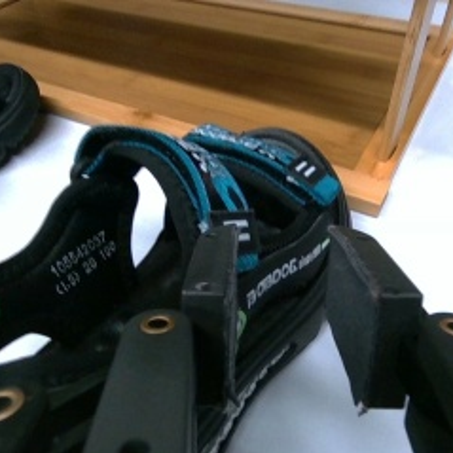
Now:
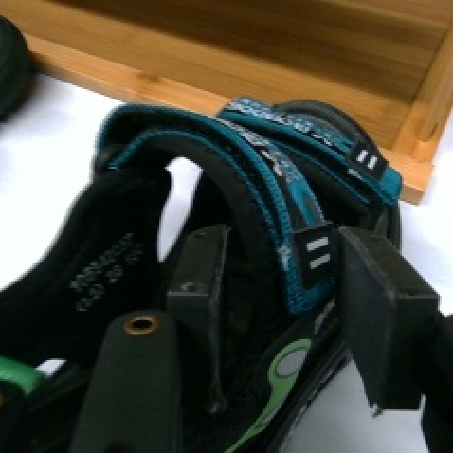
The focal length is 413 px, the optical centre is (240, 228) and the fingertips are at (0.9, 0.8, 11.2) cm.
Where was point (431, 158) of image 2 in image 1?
[389, 176]
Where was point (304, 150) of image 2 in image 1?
[251, 163]
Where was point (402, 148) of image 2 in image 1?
[363, 168]
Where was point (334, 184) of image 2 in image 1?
[276, 190]
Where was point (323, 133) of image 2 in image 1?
[269, 149]
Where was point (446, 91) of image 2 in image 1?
[404, 118]
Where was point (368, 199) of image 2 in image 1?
[305, 201]
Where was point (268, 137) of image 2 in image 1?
[219, 152]
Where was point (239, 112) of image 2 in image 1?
[200, 135]
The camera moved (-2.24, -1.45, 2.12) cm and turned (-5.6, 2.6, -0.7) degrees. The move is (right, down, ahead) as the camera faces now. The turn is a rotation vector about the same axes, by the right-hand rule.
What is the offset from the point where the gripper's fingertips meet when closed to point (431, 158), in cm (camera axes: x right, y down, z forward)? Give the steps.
Match in image 1: (389, 176)
Lens distortion: small
Corrected for the turn = (389, 176) rotated by (5.6, -2.6, 0.7) degrees = (371, 137)
Parallax in x = 371 − 431 = -60 px
Pixels from centre = 371 − 240 = 131 px
Depth = (focal length × move right − pixels from centre × move ahead) ÷ parallax = (413 × (-2.24) − 131 × 2.12) ÷ (-60) = (-925.12 − 277.72) ÷ (-60) = -1202.84 ÷ (-60) = 20.0 cm
Right of the camera = (x − centre x) × depth ÷ focal length = (431 − 240) × 20.0 ÷ 413 = 9.2 cm
Down from the camera = (y − centre y) × depth ÷ focal length = (158 − 228) × 20.0 ÷ 413 = -3.4 cm
Offset = (right, down, depth) − fingertips = (9.2, -3.4, 20.0) − (0.9, 0.8, 11.2) = (8.3, -4.2, 8.8) cm
Between the fingers? no
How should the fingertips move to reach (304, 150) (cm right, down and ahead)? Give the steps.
Match in image 1: (251, 163)
Lens distortion: small
Corrected for the turn = (251, 163) rotated by (5.6, -2.6, 0.7) degrees = (233, 121)
Parallax in x = 233 − 304 = -71 px
Pixels from centre = 233 − 240 = -7 px
Depth = (focal length × move right − pixels from centre × move ahead) ÷ parallax = (413 × (-2.24) − (-7) × 2.12) ÷ (-71) = (-925.12 − (-14.84)) ÷ (-71) = -910.28 ÷ (-71) = 12.8 cm
Right of the camera = (x − centre x) × depth ÷ focal length = (304 − 240) × 12.8 ÷ 413 = 2.0 cm
Down from the camera = (y − centre y) × depth ÷ focal length = (150 − 228) × 12.8 ÷ 413 = -2.4 cm
Offset = (right, down, depth) − fingertips = (2.0, -2.4, 12.8) − (0.9, 0.8, 11.2) = (1.1, -3.2, 1.6) cm
Between the fingers? no
